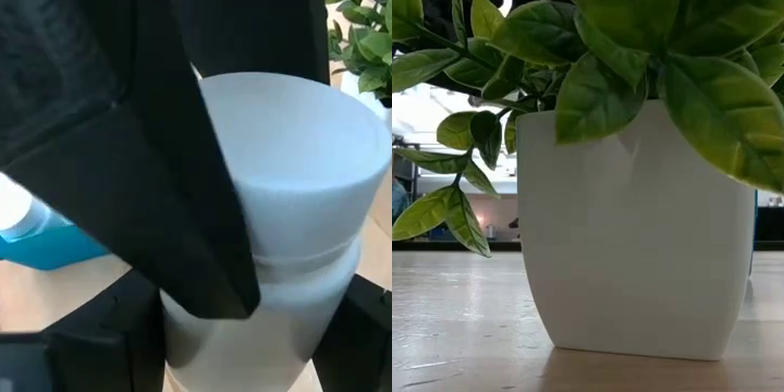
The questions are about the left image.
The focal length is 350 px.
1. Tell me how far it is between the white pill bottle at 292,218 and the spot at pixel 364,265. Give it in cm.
24.2
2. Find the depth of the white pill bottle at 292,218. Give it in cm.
4.6
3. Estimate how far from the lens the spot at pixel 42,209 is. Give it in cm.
24.9
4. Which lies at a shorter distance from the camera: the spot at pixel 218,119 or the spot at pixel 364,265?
spot at pixel 218,119
